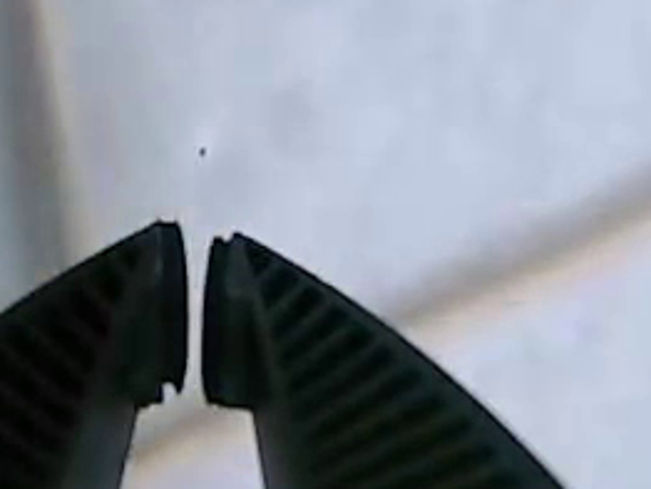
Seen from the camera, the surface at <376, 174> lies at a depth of 155 millimetres.
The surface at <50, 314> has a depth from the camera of 113 millimetres.
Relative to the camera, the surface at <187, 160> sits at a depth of 151 millimetres.
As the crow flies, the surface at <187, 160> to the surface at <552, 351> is 57 millimetres.
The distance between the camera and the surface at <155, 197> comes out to 151 millimetres.
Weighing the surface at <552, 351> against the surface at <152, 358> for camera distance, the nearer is the surface at <152, 358>.
